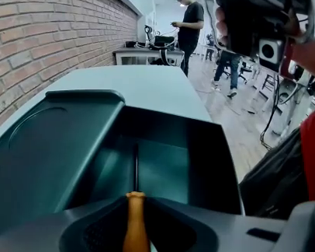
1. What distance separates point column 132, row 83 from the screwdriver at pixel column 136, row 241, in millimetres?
Just about 410 mm.
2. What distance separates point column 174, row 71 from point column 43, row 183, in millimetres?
Just about 592 mm.
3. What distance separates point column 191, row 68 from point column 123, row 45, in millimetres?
Just about 2681 mm.
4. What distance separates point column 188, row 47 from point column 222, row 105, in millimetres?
Just about 1129 mm.
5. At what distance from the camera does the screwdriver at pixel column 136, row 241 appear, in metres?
Depth: 0.068 m.
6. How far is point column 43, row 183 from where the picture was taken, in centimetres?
Point column 43, row 183 sits about 5.7 cm away.
